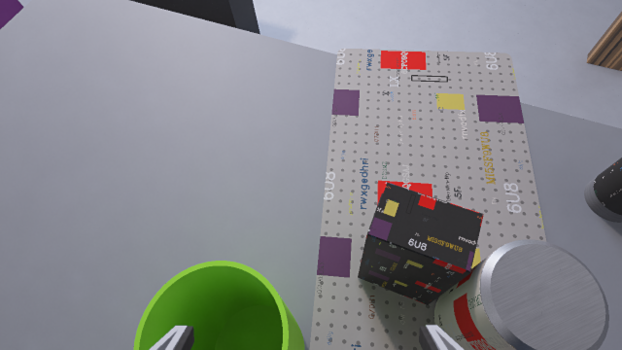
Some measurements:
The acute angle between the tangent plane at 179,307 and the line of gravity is 0 degrees.
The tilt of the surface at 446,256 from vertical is 89 degrees.
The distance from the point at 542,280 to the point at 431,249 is 2 inches.
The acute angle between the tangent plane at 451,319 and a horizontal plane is 90 degrees.
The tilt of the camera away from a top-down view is 28 degrees.
